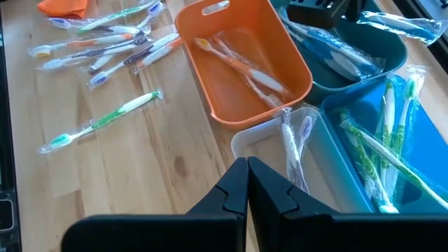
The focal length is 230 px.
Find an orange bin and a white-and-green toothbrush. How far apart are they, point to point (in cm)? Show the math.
Orange bin: pixel (248, 21), depth: about 39.5 cm
White-and-green toothbrush: pixel (66, 138), depth: about 36.8 cm
Offset in the image plane: about 36.2 cm
Depth offset = 39.5 - 36.8 = 2.7 cm
Total distance = sqrt(offset in the image plane^2 + depth offset^2) = sqrt(36.2^2 + 2.7^2) = 36.3 cm
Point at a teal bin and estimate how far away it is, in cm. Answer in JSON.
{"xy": [379, 42], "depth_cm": 34.2}
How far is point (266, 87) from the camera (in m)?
0.351
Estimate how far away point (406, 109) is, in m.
0.300
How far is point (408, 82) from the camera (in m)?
0.296
